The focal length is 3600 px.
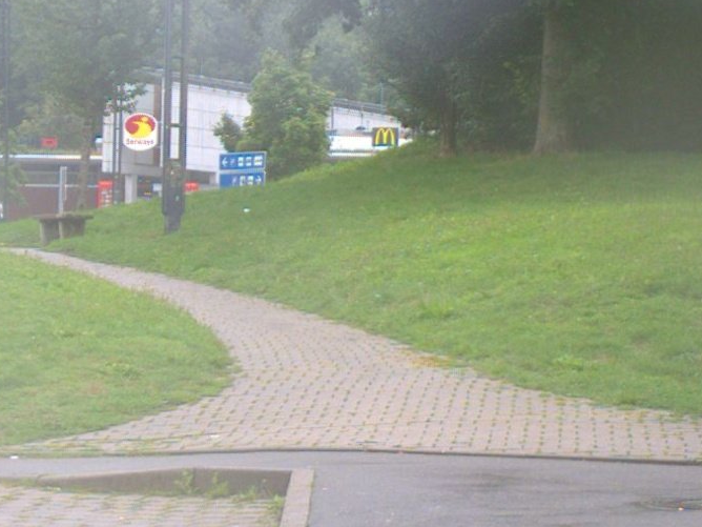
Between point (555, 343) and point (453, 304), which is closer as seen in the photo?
point (555, 343)

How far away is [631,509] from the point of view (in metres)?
17.3

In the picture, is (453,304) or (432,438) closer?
(432,438)

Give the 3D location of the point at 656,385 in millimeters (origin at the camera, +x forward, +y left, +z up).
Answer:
(24152, -2027, -808)

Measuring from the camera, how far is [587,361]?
26.2 m

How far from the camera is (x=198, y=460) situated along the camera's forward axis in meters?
20.2

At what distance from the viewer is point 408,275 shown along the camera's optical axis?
114 ft

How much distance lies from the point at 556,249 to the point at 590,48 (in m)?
13.5

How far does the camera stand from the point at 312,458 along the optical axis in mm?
20173

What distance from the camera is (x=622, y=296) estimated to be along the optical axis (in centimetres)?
2936

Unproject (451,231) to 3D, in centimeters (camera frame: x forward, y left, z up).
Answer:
(3779, -104, 33)

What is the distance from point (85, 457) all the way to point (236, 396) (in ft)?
10.4

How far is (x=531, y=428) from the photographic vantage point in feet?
72.1

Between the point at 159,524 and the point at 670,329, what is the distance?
10424mm

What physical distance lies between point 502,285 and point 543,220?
4.87 meters

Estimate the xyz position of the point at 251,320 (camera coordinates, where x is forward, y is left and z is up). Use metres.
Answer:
(31.72, 0.88, -0.50)

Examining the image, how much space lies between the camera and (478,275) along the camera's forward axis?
3313cm

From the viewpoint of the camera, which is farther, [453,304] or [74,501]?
[453,304]

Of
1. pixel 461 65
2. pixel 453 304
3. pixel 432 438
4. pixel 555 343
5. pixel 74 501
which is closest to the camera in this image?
pixel 74 501

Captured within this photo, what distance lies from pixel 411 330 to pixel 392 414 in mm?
7771

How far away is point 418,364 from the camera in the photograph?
2692 cm

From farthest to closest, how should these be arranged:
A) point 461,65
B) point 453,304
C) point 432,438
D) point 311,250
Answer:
1. point 461,65
2. point 311,250
3. point 453,304
4. point 432,438

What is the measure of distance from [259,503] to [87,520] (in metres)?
1.12
